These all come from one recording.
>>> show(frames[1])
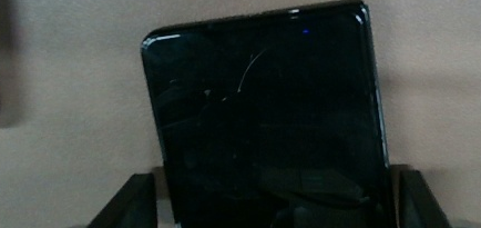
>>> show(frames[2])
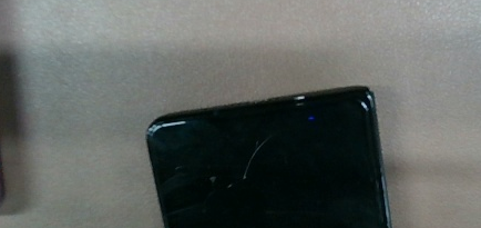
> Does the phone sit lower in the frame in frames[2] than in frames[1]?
yes
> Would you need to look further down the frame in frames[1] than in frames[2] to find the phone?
no
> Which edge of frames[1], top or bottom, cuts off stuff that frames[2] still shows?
top
